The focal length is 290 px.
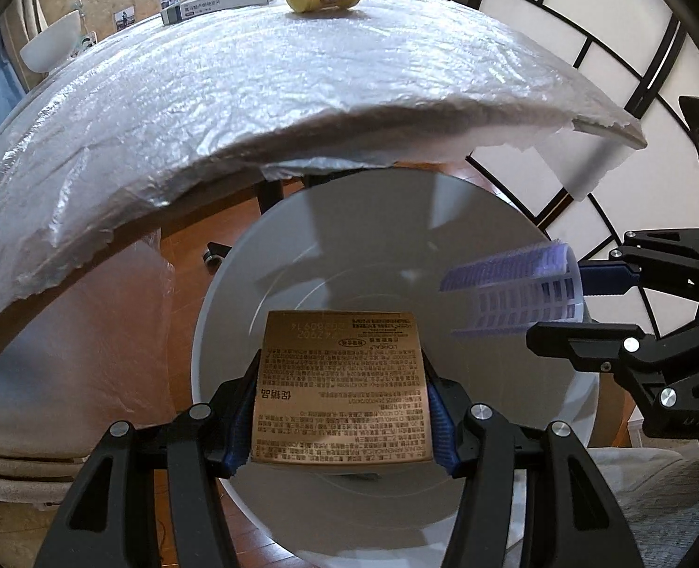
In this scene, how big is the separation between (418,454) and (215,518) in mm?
54

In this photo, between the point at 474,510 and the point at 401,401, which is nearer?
the point at 474,510

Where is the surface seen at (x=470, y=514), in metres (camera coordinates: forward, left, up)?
(0.038, -0.024, -0.044)

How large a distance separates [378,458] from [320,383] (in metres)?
0.028

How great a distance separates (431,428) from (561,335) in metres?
0.052

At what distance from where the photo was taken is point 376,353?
0.089 m

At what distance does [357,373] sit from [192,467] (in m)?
0.054

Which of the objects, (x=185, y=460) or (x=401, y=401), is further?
(x=401, y=401)

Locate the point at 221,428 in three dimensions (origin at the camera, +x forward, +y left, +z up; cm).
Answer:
(6.4, 3.4, -3.9)

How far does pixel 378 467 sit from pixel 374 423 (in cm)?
1.3

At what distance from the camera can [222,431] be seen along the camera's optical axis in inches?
2.47

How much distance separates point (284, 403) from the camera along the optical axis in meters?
0.075

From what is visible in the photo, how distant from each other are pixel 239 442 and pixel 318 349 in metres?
0.038

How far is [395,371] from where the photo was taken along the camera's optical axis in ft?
0.277

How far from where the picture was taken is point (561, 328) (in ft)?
0.241

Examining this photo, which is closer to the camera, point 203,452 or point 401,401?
point 203,452

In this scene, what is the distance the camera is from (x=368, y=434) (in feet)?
0.231

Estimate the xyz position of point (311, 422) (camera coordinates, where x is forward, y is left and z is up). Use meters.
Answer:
(0.072, 0.010, -0.038)

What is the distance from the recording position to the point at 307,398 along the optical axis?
77 mm

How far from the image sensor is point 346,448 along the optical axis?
0.221 ft

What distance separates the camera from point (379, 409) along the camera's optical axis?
7.6 cm
